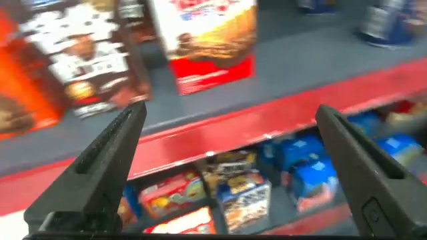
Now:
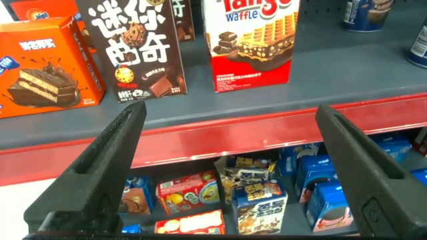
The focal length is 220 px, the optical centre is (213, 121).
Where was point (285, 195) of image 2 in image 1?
[268, 183]
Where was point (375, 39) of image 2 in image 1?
[332, 22]
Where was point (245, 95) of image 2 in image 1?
[213, 94]
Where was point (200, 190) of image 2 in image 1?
[185, 189]
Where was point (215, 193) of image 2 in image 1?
[200, 189]
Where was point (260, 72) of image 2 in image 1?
[225, 69]
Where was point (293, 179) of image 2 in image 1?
[273, 164]
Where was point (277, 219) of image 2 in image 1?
[263, 206]
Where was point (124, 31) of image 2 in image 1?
[73, 43]
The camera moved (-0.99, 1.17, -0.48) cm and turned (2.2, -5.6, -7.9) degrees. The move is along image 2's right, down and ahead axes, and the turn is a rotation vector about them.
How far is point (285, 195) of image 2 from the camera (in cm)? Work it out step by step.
Match in image 1: (268, 183)
Lens distortion: small
With the camera's turn undone = (268, 183) rotated by (-2.2, 5.6, 7.9) degrees = (282, 203)
Shift in y = 203 - 195 = 8 px, too small to triangulate
Estimated depth ≈ 44.1 cm
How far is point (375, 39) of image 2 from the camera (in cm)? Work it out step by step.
Match in image 1: (332, 22)
Lens distortion: small
With the camera's turn undone = (332, 22) rotated by (-2.2, 5.6, 7.9) degrees = (372, 46)
Shift in y = 46 - 39 = 7 px, too small to triangulate
Estimated depth ≈ 37.8 cm
